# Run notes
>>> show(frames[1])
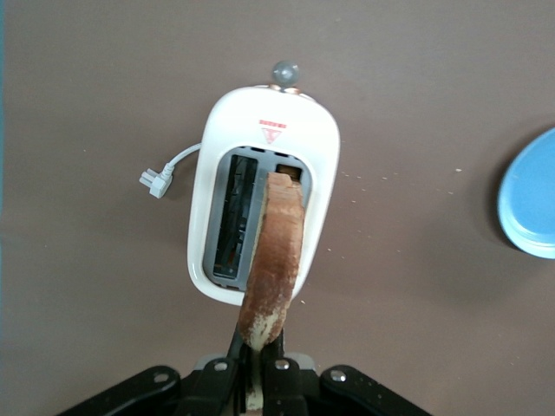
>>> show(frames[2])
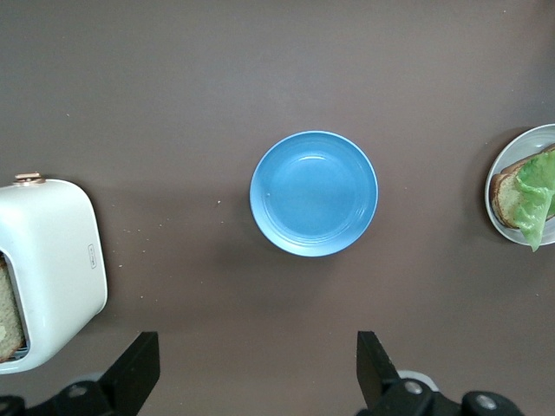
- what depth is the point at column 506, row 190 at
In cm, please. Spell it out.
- Fifty-three centimetres.
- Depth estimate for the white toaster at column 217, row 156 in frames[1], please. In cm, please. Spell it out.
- Thirty centimetres.
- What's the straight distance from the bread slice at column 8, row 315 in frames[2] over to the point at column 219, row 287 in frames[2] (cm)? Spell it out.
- Twenty-eight centimetres.
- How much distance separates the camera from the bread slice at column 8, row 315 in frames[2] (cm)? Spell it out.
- Thirty-eight centimetres.
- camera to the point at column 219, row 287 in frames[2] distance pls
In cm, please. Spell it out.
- Fifty-seven centimetres.
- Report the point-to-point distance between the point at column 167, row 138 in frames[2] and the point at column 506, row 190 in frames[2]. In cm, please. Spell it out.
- Fifty-four centimetres.
